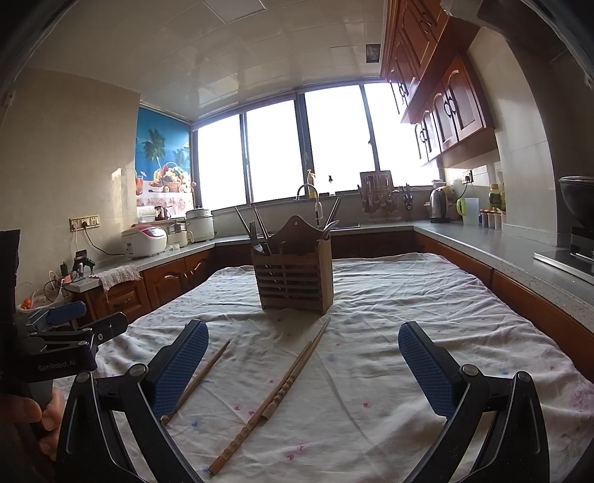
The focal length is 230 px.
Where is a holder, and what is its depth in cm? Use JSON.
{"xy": [295, 275], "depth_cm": 42.6}
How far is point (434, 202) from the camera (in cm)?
131.1
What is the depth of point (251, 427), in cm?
16.8
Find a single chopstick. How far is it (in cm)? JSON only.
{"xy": [202, 375], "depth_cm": 25.3}
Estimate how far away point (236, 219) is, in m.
2.25
